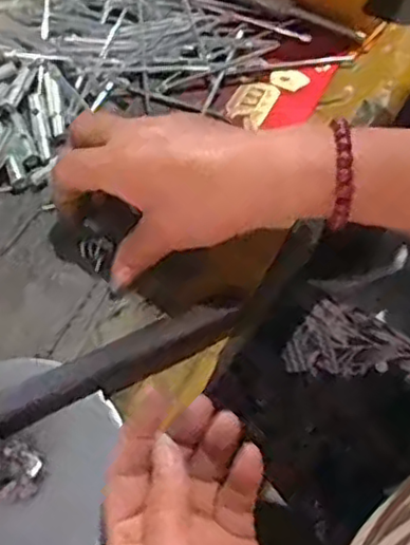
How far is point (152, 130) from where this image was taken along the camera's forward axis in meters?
0.38

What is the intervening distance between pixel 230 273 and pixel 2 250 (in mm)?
148

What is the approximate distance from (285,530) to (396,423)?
0.13 meters

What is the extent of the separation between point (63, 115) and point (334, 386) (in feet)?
0.96

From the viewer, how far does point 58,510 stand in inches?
14.93

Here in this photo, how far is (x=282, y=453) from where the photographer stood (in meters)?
0.56

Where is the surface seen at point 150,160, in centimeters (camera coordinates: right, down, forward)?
(-2.9, -6.0, 37.1)

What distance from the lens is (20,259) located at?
444 mm

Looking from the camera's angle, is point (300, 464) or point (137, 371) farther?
point (300, 464)

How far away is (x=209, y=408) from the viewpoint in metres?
0.35

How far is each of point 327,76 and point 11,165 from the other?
0.734 ft

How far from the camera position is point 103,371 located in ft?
1.30

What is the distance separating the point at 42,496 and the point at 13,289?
0.13 m

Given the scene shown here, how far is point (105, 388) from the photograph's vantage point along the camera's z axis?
40.0 cm

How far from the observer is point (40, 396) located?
0.39 meters

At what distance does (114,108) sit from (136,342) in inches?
6.94

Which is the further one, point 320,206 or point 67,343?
point 67,343

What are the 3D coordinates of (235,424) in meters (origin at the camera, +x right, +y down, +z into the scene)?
(0.015, 0.077, 0.347)

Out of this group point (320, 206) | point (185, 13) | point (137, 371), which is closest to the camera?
point (320, 206)

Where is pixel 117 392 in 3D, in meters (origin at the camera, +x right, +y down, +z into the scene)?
(-0.052, 0.071, 0.406)

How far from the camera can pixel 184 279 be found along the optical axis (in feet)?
1.42

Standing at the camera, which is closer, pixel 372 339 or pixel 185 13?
pixel 185 13

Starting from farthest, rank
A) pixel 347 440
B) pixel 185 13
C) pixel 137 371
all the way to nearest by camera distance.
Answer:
pixel 347 440 > pixel 185 13 > pixel 137 371
